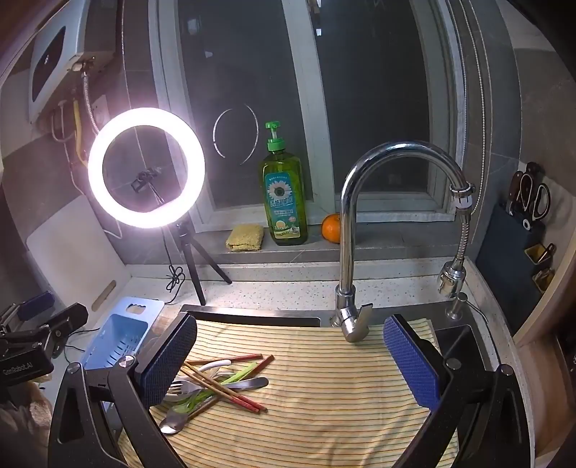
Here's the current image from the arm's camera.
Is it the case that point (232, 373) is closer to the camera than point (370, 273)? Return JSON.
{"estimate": true}
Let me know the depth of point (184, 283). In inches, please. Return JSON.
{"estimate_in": 23.9}
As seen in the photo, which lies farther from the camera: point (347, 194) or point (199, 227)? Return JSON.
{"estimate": "point (199, 227)"}
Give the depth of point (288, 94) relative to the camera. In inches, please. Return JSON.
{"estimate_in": 17.2}
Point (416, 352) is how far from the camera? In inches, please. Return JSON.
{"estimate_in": 2.8}
